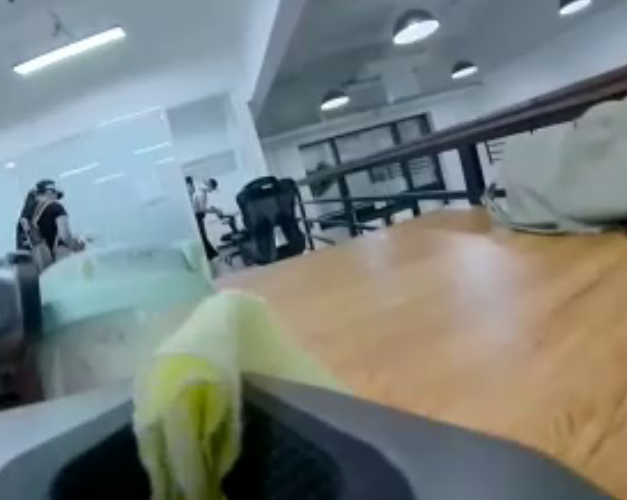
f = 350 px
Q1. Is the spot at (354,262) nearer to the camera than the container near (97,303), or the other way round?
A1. container near (97,303)

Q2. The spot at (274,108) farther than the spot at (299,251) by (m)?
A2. 2.48

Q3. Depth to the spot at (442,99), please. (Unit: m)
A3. 5.98

